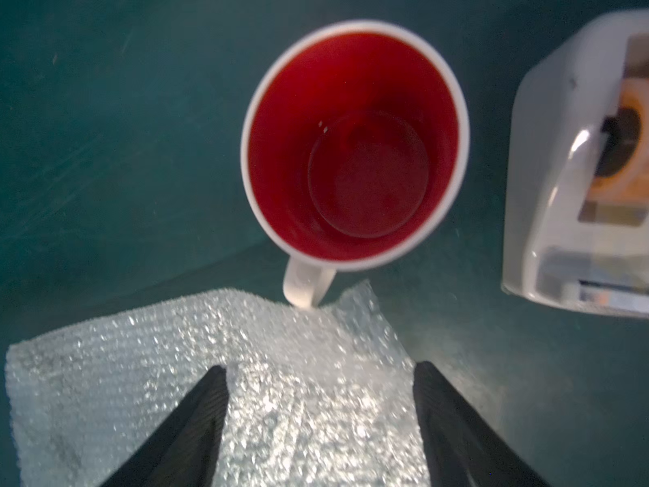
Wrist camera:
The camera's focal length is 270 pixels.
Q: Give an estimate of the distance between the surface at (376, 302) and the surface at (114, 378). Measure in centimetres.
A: 24.1
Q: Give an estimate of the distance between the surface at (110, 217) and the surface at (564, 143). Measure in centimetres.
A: 31.0
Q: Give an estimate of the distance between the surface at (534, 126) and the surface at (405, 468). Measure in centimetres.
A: 20.0
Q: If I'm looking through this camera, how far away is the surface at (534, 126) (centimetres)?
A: 13.0
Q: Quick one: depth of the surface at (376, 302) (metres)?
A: 0.182
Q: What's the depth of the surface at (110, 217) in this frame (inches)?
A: 9.1
